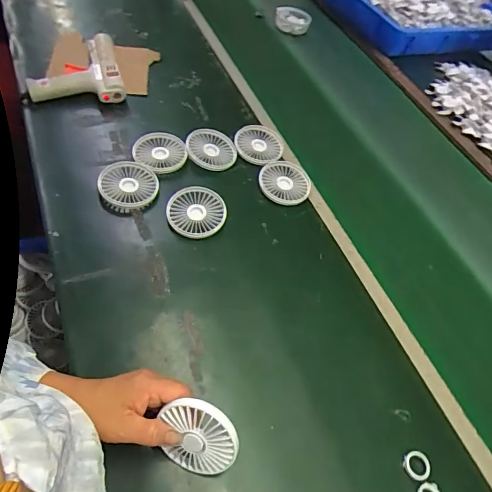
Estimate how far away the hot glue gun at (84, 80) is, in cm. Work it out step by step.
Edge pixels: (26, 82), (123, 82)
Actual size ≈ 18.3 cm
Apparent size = 123 − 26 = 97 px
Focal length ≈ 410 px
Distance from the camera = focal length × actual size / apparent size = 410 × 18.3 / 97 = 77.4 cm
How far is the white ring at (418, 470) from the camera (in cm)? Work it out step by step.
Edge pixels: (417, 450), (417, 481)
Actual size ≈ 3.6 cm
Apparent size = 481 − 450 = 31 px
Distance from the camera = focal length × actual size / apparent size = 410 × 3.6 / 31 = 47.6 cm
